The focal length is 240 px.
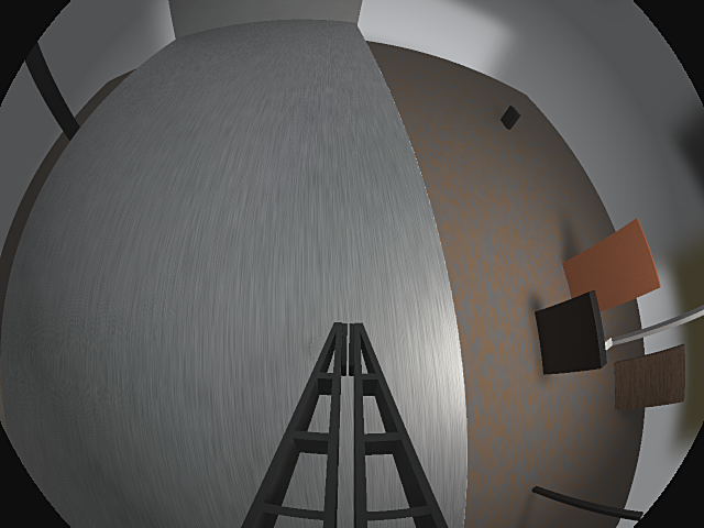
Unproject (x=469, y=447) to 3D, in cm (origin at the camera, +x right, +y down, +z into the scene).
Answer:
(62.8, 98.2, 91.3)

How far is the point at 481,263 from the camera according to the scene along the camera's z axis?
4.418 feet

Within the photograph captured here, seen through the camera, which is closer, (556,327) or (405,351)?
(405,351)

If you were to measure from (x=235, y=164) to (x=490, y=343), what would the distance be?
1.413m

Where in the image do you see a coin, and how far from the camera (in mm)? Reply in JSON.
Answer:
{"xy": [317, 347], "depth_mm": 226}

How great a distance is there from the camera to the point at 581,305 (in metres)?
0.904

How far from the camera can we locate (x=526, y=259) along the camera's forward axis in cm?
143.8

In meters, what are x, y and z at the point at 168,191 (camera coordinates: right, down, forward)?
(-0.266, -0.105, 0.266)

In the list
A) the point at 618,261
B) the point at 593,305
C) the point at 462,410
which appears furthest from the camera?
the point at 618,261

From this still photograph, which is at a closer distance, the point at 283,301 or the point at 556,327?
the point at 283,301

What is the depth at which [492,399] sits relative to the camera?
103.0 cm

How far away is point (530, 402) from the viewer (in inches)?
40.95

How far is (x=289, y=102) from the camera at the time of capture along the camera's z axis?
1.224 feet

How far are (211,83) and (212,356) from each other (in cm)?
59.5

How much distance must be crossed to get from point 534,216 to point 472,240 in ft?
2.928

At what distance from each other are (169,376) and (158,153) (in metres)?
0.360

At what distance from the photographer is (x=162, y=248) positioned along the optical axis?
236 mm

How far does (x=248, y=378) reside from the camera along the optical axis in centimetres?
20.3
